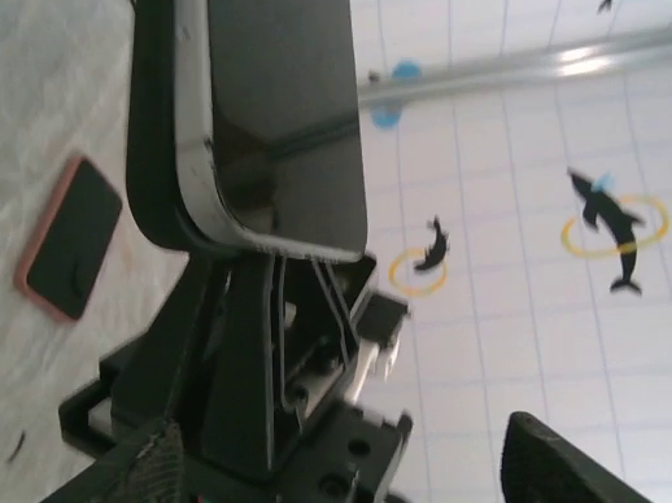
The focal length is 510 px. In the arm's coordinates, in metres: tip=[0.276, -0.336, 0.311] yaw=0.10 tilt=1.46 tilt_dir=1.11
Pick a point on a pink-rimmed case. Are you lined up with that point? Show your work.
Pink-rimmed case: at (66, 254)
Spot straight below the gripper: left of the image
Offset right in the image ≈ 0.217 m
Offset up in the image ≈ 0.206 m
Image right, in the arm's axes = (cos(yaw), sin(yaw)) = (cos(0.10), sin(0.10)) = (0.995, 0.100)
Image up, in the arm's axes = (-sin(yaw), cos(yaw)) = (-0.100, 0.995)
Move = offset right * image right + offset up * image up = 0.217 * (0.995, 0.100) + 0.206 * (-0.100, 0.995) = (0.195, 0.227) m
Goal = tip + move = (0.276, -0.336) + (0.195, 0.227) = (0.471, -0.109) m
Distance to move = sqrt(0.195^2 + 0.227^2) = 0.299 m
Lined up (within 0.02 m)? 0.299 >= 0.02, so no
